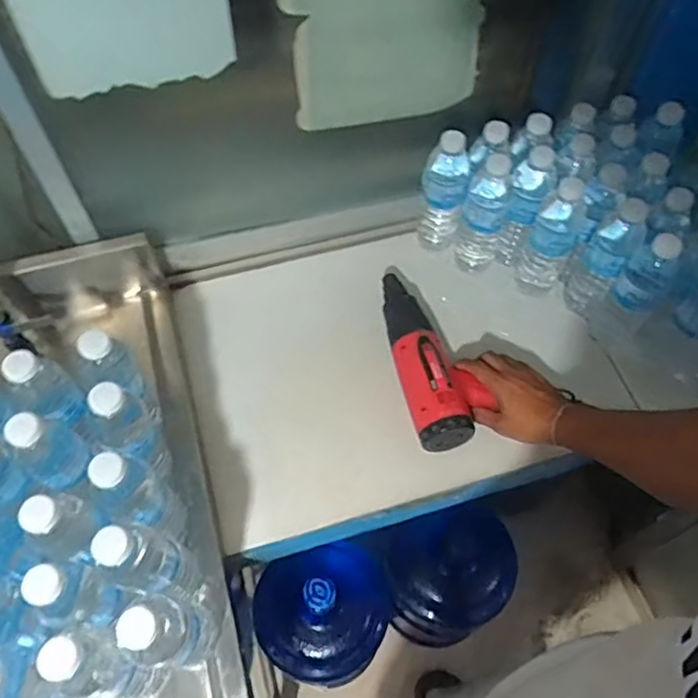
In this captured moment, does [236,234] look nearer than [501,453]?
No

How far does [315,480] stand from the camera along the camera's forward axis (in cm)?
81.8

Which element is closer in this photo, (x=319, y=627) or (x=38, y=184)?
(x=38, y=184)

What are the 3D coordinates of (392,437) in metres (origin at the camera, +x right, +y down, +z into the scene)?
(0.058, 0.117, 0.832)

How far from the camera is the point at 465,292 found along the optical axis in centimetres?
96.2

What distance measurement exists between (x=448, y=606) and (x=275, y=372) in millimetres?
629

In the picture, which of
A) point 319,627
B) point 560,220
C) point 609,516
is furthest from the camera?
point 609,516

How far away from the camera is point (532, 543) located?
1.46m

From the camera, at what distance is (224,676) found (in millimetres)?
658

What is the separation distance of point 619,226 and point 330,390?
431 millimetres

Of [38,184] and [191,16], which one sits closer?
[191,16]

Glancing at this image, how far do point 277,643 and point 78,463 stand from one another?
0.64 metres

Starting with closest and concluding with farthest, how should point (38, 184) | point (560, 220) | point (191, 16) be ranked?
point (191, 16) → point (38, 184) → point (560, 220)

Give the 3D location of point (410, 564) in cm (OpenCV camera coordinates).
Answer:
(11.3, 39.5, 115.0)

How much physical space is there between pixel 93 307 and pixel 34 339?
0.09m

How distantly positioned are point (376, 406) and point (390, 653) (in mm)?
823

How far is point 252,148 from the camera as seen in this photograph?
84.6 centimetres

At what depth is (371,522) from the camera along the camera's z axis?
81.2cm

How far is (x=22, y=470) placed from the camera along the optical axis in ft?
2.07

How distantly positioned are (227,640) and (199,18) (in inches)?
25.94

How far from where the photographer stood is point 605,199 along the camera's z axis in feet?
2.71

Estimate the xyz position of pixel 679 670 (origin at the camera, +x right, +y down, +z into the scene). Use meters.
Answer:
(0.169, 0.164, 0.320)

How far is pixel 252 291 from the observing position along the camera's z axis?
95.4 cm
